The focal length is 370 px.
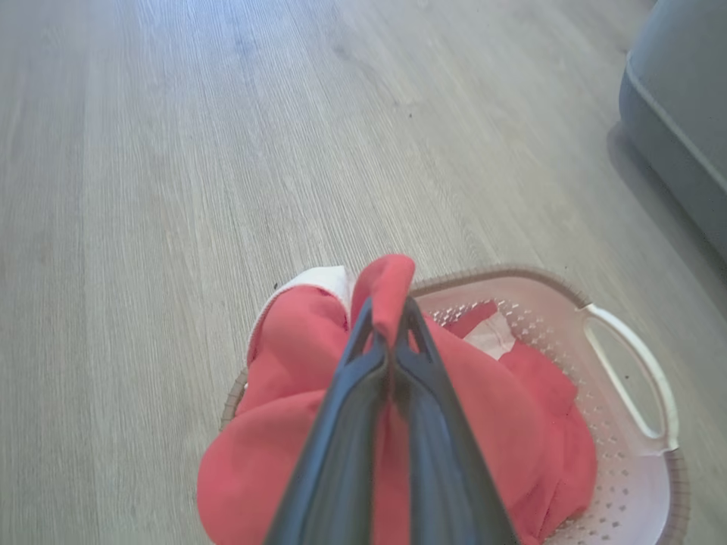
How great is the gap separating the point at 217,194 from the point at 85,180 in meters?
0.189

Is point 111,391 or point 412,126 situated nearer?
point 111,391

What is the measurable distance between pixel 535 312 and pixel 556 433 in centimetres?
10.2

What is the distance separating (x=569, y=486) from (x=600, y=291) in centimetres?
26.9

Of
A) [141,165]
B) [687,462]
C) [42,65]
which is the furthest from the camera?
[42,65]

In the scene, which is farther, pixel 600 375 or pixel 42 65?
pixel 42 65

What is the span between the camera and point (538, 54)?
65.8 cm

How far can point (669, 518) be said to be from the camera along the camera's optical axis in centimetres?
22.0

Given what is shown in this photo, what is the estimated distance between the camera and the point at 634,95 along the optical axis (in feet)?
1.502

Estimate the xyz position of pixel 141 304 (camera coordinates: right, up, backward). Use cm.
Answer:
(-26.1, -3.8, -46.2)

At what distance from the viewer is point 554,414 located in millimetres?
311

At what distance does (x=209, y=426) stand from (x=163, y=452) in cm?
4.9

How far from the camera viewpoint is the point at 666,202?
0.508 metres

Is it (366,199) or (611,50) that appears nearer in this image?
(366,199)

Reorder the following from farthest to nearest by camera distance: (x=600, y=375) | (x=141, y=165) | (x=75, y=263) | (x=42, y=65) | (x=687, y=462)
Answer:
(x=42, y=65) > (x=141, y=165) > (x=75, y=263) > (x=687, y=462) > (x=600, y=375)

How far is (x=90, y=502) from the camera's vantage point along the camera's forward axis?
0.378m

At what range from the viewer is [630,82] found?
461mm

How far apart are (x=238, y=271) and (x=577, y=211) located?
0.474 meters

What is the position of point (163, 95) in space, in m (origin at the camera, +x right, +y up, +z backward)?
(-0.320, 0.285, -0.611)

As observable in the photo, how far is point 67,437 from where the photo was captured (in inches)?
15.89

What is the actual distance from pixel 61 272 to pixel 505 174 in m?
0.603

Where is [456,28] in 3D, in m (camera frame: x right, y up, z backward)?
(0.180, 0.482, -0.693)

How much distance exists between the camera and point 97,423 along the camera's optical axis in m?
0.408
